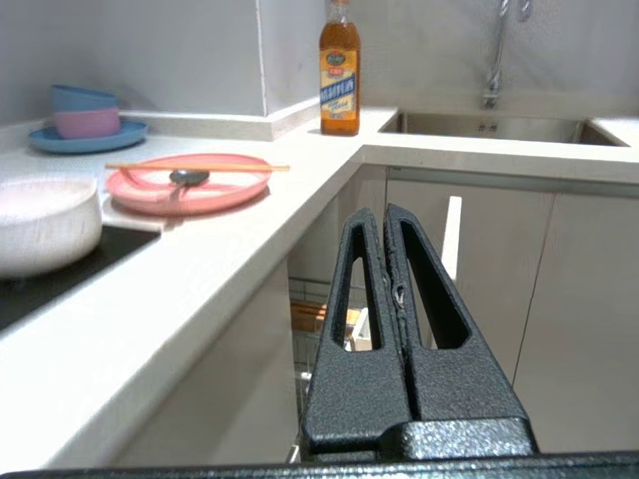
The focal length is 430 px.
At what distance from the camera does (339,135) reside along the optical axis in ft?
2.934

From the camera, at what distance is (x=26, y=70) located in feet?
2.778

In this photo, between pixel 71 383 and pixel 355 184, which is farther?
pixel 355 184

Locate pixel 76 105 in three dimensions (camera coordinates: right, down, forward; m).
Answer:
(-0.418, -0.232, 0.779)

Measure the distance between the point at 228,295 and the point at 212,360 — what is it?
0.269 feet

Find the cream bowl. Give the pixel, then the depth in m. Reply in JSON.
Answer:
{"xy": [16, 225], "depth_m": 0.331}

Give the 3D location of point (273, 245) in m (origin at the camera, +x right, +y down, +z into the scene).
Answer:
(-0.047, 0.006, 0.459)

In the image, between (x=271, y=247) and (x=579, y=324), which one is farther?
(x=579, y=324)

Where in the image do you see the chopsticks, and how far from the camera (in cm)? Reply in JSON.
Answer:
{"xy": [195, 167], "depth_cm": 57.1}

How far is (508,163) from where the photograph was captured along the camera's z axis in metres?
0.767

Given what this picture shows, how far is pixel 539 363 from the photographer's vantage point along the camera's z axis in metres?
0.937

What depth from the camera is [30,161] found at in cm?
72.0

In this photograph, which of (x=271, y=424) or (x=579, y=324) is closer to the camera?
(x=271, y=424)

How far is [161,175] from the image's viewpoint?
22.86 inches

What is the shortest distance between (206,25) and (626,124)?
0.960 m

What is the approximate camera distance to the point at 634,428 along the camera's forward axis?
0.926 m

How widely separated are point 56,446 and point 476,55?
136.5cm

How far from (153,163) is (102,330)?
0.322 metres

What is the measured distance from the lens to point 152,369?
0.940ft
